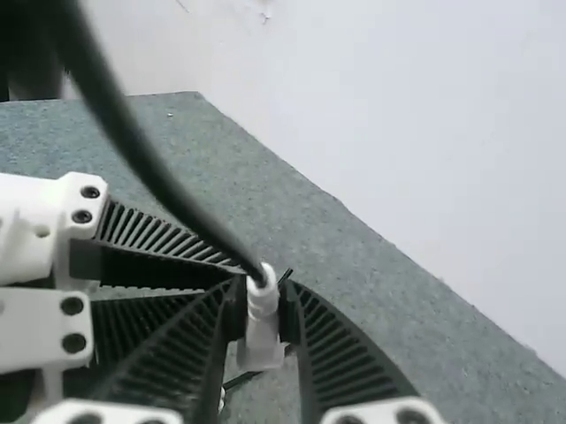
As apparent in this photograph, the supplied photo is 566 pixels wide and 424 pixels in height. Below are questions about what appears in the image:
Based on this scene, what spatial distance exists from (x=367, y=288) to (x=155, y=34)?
677 millimetres

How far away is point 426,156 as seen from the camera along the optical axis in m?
0.497

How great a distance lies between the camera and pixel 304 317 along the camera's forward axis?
0.357 ft

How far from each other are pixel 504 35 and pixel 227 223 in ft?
1.192

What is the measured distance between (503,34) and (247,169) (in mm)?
365

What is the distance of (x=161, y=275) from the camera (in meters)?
0.139

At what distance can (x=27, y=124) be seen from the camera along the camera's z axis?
1.739ft

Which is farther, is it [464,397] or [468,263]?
[468,263]

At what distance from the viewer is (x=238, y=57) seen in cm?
67.3

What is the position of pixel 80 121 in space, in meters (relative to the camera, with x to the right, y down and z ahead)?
(-0.303, -0.131, 0.575)

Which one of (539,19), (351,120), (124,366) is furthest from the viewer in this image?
(351,120)

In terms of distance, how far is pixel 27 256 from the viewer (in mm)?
108

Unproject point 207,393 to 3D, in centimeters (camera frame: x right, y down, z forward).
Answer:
(-1.8, 3.8, 8.4)

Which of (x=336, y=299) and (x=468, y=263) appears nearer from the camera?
(x=336, y=299)

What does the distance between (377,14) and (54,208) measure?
47.6 cm

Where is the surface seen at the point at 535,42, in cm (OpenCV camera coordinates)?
(23.9, -16.7, 39.2)

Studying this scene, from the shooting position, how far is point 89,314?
0.359 ft

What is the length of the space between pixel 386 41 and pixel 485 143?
17.2 cm

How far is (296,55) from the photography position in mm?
590

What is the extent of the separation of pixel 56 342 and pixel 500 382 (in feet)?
1.471

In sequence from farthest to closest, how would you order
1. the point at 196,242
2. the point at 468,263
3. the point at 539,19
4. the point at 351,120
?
the point at 351,120, the point at 468,263, the point at 539,19, the point at 196,242

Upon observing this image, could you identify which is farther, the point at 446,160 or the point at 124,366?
the point at 446,160

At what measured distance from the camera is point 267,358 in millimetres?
125
